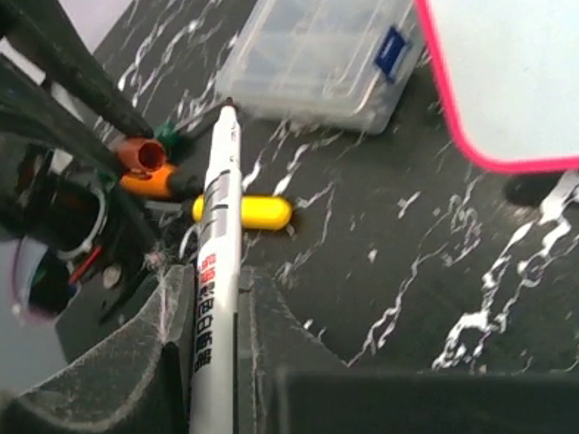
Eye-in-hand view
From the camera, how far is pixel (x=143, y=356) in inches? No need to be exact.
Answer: 3
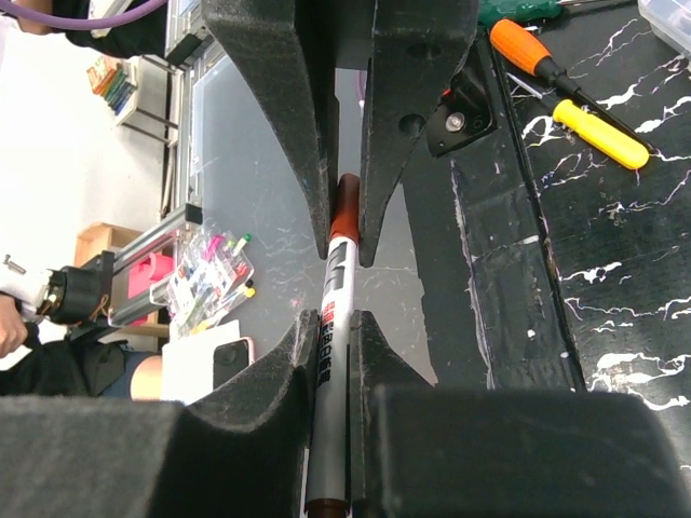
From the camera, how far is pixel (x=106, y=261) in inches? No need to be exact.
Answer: 35
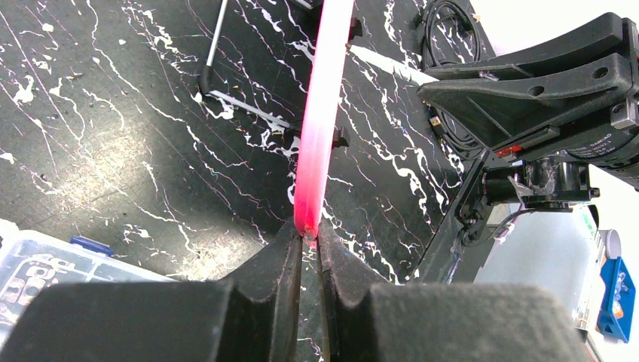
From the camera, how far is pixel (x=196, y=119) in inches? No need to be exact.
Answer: 12
